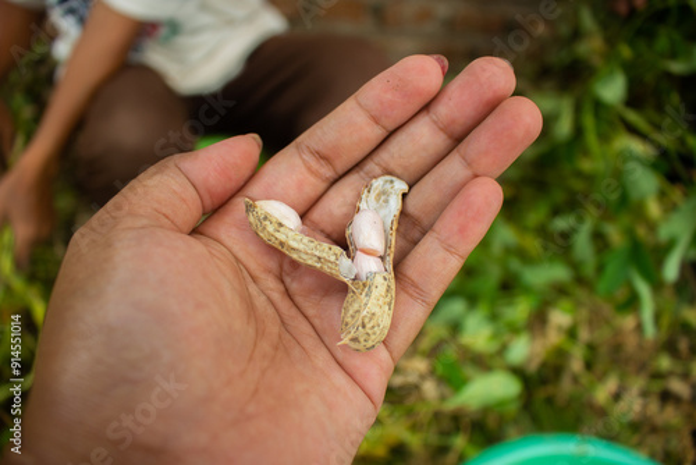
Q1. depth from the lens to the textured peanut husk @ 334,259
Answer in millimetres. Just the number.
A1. 233

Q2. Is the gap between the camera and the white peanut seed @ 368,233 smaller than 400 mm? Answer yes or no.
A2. Yes.

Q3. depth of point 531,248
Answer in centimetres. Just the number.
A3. 35

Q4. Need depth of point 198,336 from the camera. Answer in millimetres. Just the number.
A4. 204

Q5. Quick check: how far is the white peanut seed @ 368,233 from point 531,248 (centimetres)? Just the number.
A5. 14

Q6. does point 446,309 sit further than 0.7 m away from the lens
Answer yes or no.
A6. No.

